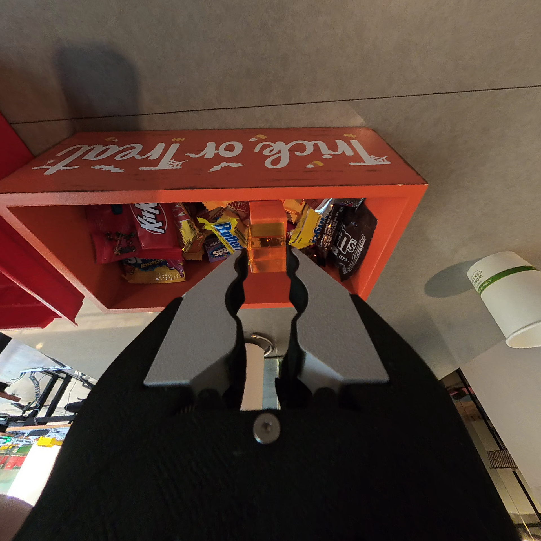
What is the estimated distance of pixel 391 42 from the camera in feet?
0.52

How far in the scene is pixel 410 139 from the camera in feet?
0.68

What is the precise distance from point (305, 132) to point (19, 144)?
240 mm

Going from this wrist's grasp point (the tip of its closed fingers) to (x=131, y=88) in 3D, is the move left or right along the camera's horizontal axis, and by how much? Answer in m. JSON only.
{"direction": "left", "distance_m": 0.104}

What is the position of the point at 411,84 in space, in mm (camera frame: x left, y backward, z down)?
(-110, -177, -145)

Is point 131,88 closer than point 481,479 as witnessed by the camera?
No

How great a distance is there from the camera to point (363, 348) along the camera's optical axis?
0.238 ft

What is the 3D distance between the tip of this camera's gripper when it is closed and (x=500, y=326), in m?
0.35

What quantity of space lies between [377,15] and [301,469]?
9.48 inches

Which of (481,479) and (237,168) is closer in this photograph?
(481,479)

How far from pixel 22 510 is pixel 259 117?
41.9 centimetres

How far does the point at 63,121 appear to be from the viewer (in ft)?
0.61

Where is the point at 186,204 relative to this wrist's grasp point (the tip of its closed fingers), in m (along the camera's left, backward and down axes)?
(0.074, -0.053, -0.047)

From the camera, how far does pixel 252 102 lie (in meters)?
0.18

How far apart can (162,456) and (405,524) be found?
46 mm

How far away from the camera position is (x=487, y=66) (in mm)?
171

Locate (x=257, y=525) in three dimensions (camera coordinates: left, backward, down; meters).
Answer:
(0.002, -0.038, 0.043)

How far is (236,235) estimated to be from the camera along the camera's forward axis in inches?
8.09

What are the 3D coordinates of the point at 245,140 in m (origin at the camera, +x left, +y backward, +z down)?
(0.019, -0.177, -0.101)

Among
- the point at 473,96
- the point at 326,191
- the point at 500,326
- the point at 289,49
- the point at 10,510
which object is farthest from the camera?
the point at 500,326

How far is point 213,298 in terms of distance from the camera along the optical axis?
0.09 meters

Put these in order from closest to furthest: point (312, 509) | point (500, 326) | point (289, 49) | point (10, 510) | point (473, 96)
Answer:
point (312, 509), point (289, 49), point (473, 96), point (10, 510), point (500, 326)

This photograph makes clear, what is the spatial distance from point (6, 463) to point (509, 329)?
6.17m

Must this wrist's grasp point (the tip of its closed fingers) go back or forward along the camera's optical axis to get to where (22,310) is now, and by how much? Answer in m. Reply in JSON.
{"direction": "forward", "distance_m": 0.086}

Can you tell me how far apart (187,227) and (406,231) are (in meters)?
0.26

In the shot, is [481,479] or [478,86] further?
[478,86]

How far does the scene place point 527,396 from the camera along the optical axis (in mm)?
1793
